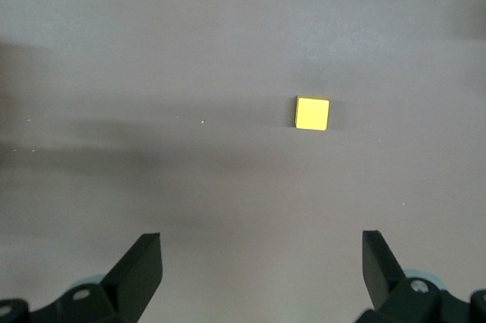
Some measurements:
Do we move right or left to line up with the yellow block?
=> Right
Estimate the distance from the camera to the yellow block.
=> Approx. 550 millimeters
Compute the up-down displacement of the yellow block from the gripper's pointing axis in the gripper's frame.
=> 18 millimeters up
